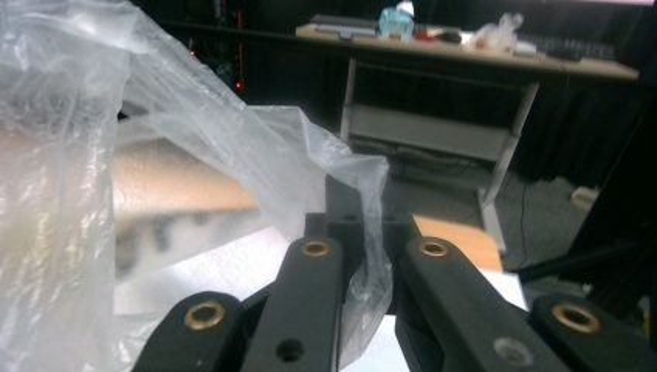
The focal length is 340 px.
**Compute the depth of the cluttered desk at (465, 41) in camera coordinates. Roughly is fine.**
~44 in

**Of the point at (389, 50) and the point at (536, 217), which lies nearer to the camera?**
the point at (389, 50)

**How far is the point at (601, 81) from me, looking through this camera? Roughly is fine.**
~33 in

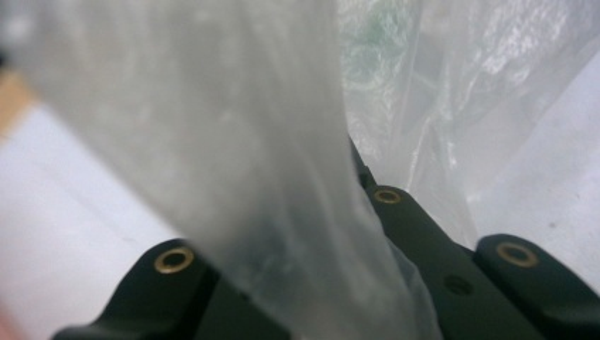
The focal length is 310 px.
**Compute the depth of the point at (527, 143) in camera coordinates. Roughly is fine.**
~6 in

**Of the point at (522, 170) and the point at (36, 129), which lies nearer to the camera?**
the point at (522, 170)

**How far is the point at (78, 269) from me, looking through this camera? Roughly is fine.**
~7 in

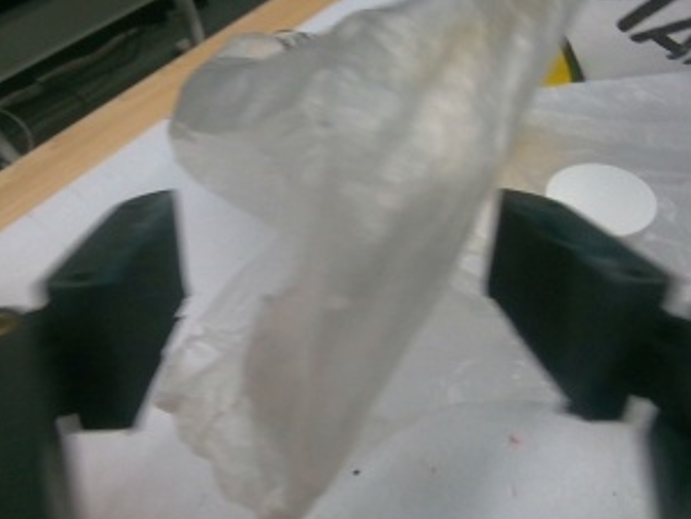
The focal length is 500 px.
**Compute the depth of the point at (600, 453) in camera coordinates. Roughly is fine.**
~8 in

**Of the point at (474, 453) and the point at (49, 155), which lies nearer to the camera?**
the point at (474, 453)

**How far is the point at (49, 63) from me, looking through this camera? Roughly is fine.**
~66 in

